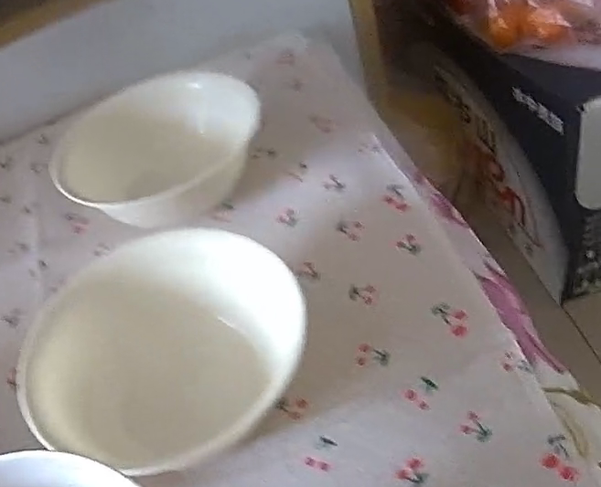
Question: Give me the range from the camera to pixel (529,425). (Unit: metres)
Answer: 0.245 m.

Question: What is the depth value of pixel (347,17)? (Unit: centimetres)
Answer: 52.8 cm.

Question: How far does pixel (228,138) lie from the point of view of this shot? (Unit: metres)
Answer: 0.381 m.

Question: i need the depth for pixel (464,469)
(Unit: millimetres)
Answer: 238 mm.

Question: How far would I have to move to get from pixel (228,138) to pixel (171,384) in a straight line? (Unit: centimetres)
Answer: 15.1 cm.

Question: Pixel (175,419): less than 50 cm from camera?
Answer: Yep.

